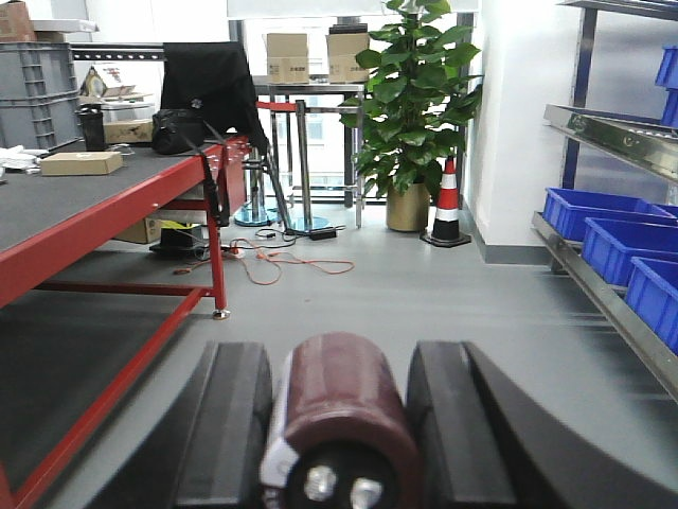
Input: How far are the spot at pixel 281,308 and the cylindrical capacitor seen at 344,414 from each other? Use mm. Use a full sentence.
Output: The 3D distance between the spot at pixel 281,308 and the cylindrical capacitor seen at 344,414 comes to 2397 millimetres.
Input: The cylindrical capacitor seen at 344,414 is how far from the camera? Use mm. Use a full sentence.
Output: The cylindrical capacitor seen at 344,414 has a depth from the camera of 84 millimetres.
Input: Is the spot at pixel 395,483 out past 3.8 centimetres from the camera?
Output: yes
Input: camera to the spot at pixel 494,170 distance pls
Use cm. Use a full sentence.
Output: Measured from the camera, the spot at pixel 494,170 is 266.9 centimetres away.
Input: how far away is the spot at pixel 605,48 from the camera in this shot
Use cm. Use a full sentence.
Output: The z-distance from the camera to the spot at pixel 605,48 is 243.9 centimetres.
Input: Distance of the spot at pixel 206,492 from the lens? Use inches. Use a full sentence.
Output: The z-distance from the camera to the spot at pixel 206,492 is 2.8 inches.
